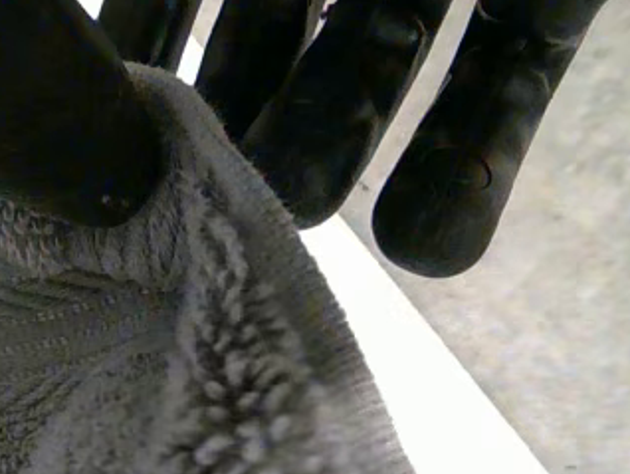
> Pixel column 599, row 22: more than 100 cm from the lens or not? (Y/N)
N
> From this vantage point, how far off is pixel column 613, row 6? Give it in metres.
0.629 m
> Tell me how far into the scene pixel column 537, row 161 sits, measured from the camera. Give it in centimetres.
66.0 cm
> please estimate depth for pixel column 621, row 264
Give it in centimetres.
63.4 cm
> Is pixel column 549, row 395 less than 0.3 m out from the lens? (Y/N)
N
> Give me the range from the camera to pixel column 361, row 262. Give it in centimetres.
70.2 cm
